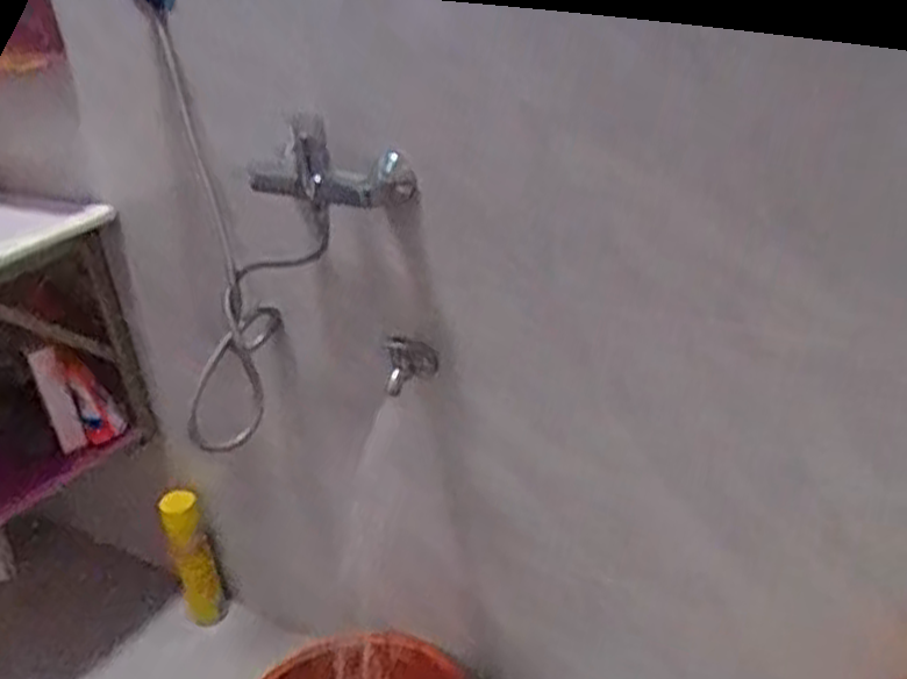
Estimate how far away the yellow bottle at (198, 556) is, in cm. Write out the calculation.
Endpoints: (172, 488), (213, 625)
Real size ~ 26.4 cm
Size in the image = sqrt((213 - 172)**2 + (625 - 488)**2) = 143 px
Focal length ~ 900 px
Depth = focal length * real size / size in the image = 900 * 26.4 / 143 = 166.2 cm
